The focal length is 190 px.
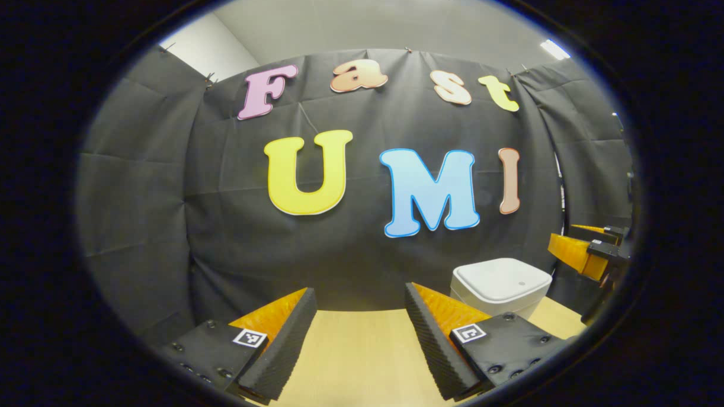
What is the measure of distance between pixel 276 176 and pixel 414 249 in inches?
24.28

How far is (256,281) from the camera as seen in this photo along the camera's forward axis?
663 millimetres

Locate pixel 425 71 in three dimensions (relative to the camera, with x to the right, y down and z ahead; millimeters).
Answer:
(336, -779, 715)

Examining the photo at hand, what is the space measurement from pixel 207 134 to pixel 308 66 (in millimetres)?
676

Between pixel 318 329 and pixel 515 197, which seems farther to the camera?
pixel 515 197

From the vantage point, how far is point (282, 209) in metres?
0.68

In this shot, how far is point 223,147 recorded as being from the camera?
689 millimetres

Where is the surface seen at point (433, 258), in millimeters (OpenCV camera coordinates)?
(280, 243, 676)

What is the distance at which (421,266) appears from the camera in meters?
0.68

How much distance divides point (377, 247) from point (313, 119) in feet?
2.07

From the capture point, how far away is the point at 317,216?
2.222ft

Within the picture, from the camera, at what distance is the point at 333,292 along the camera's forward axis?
67.1cm

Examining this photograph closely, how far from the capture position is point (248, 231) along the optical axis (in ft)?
2.20

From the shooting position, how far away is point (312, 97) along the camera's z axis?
0.71m

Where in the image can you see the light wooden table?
(357, 355)

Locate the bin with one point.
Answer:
(500,286)

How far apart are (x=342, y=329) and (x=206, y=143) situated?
45.96 inches
